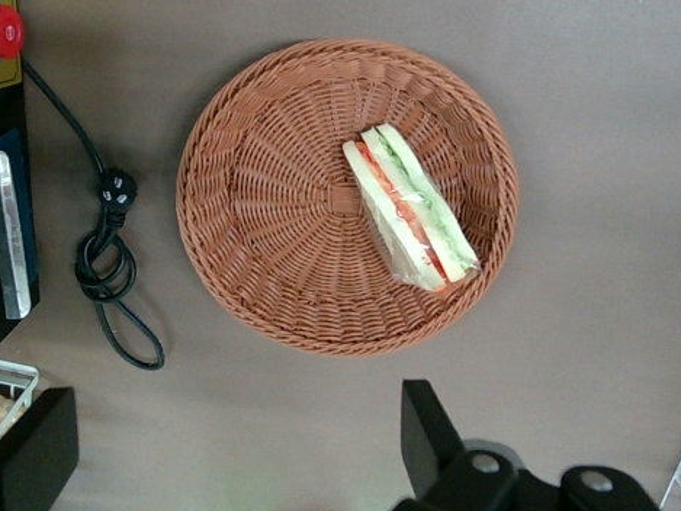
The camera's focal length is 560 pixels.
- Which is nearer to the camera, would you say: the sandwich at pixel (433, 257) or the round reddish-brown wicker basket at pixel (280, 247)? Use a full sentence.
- In this photo, of the sandwich at pixel (433, 257) and the round reddish-brown wicker basket at pixel (280, 247), the one closer to the camera is the sandwich.
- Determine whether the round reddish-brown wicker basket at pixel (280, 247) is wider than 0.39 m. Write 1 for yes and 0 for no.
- 0
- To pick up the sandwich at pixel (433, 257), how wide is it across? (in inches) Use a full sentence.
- The true width of the sandwich at pixel (433, 257) is 2.3 in.
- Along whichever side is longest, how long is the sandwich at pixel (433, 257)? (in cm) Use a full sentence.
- The physical length of the sandwich at pixel (433, 257) comes to roughly 14.6 cm.
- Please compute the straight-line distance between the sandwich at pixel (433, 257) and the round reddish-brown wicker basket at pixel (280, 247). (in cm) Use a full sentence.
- Between the sandwich at pixel (433, 257) and the round reddish-brown wicker basket at pixel (280, 247), the distance is 16.9 cm.
